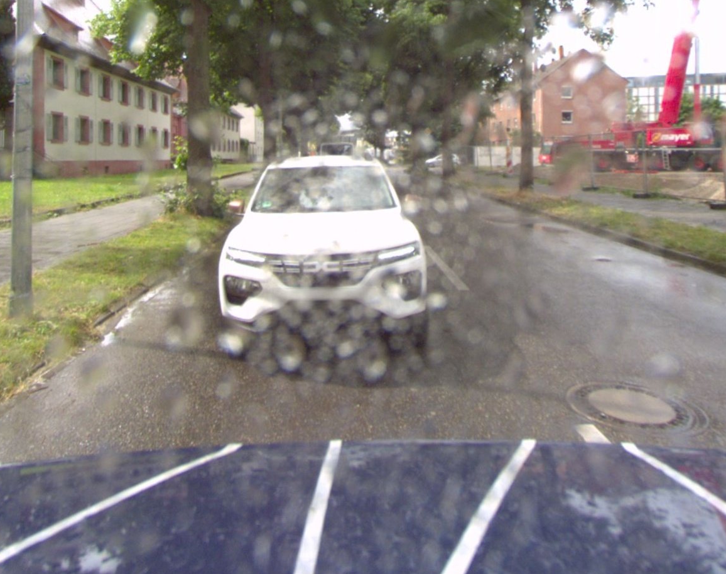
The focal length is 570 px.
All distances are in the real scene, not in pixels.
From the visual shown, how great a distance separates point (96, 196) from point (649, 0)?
17.0 meters

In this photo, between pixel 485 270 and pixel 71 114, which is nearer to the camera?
pixel 485 270

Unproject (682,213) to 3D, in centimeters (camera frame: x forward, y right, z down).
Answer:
(1365, 740, -176)

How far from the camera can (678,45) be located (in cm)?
4349

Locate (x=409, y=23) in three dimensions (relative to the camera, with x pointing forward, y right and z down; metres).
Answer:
(23.42, 2.03, -11.47)

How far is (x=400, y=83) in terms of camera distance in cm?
4174

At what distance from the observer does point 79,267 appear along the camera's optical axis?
7700 mm

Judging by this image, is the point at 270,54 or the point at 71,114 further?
the point at 71,114

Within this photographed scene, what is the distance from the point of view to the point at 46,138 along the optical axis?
2765 cm

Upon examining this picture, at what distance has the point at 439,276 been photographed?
303 inches

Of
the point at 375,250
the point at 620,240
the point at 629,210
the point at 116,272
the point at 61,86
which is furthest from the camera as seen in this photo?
the point at 61,86

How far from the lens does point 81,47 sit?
3010 cm

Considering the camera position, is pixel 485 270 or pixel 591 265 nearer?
pixel 485 270

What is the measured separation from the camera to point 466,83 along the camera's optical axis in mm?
36849

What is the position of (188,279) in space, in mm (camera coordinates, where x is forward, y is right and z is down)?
(7870, -2407, -127)

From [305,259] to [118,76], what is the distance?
3829 centimetres

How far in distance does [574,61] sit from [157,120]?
147 ft

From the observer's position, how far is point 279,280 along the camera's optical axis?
4034 millimetres

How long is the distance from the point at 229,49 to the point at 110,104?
19.3 metres

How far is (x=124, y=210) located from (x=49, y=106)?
59.3 ft

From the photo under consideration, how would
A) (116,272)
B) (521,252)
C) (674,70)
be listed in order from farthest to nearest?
1. (674,70)
2. (521,252)
3. (116,272)

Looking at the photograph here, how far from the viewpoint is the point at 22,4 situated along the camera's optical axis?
14.5 feet

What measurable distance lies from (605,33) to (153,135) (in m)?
36.2
